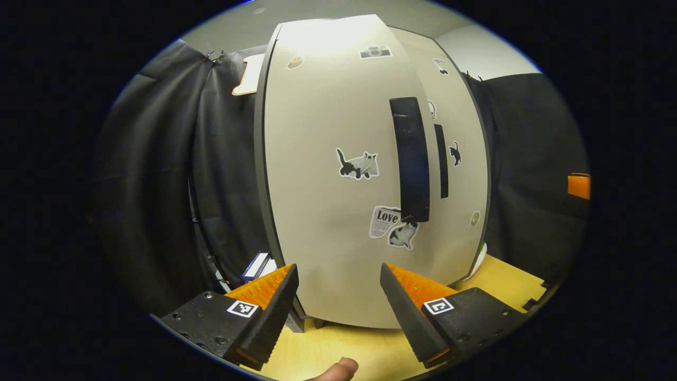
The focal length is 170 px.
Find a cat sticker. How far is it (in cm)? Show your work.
Location: (360, 167)
Edge pixels: (340, 163), (378, 167)
Size in the image = √((378 - 340)² + (167 - 163)²) = 38 px
Actual size ≈ 5.4 cm
Depth = focal length × actual size / size in the image = 170 × 5.4 / 38 = 24.2 cm
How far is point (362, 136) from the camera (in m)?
0.22
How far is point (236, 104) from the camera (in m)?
0.51
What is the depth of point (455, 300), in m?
0.06
